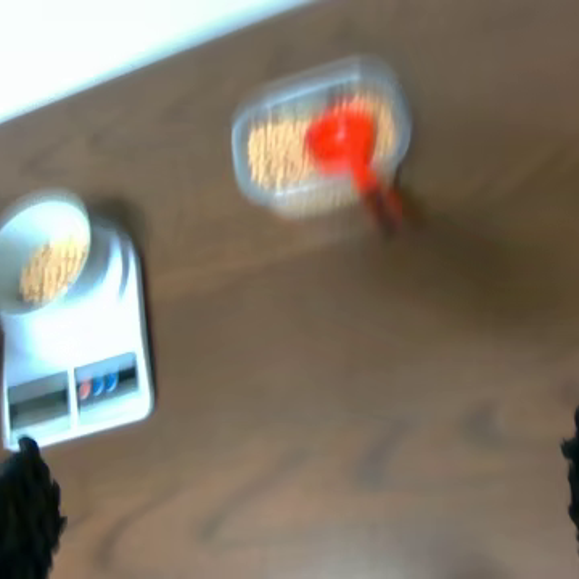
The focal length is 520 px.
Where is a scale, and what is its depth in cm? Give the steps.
Pixel: (76, 338)
Opposite edges: (1, 324), (144, 304)
Span in the image = sqrt((144 - 1)^2 + (324 - 304)^2) = 144 px
Actual span: about 14.8 cm
Distance = focal length * actual span / span in the image = 520 * 14.8 / 144 = 53.4 cm
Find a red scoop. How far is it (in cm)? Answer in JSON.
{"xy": [340, 134], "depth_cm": 48.3}
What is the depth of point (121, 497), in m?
0.459
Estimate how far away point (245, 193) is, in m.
0.560
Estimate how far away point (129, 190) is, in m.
0.603
